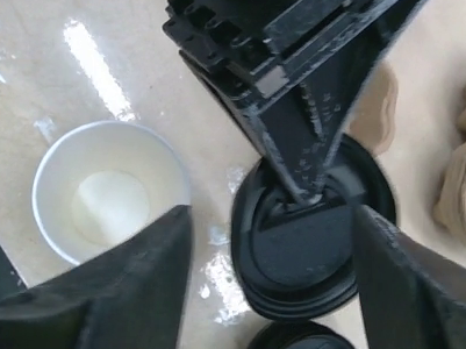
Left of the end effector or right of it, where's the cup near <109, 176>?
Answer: Left.
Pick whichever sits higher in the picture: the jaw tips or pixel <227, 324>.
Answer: The jaw tips.
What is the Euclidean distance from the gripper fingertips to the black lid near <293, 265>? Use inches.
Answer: 3.1 inches.
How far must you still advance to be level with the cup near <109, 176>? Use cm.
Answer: 14.4 centimeters.
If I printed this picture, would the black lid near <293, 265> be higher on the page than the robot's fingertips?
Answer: No.
